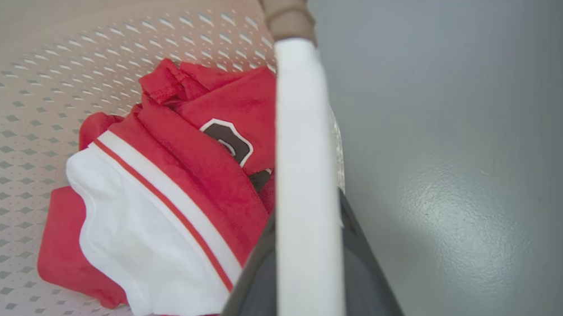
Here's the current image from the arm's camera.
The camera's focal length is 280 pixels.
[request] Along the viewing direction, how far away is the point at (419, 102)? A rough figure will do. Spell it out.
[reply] eighteen centimetres
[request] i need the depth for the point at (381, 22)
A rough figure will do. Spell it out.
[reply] twenty centimetres
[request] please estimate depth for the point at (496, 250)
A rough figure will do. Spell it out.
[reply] sixteen centimetres
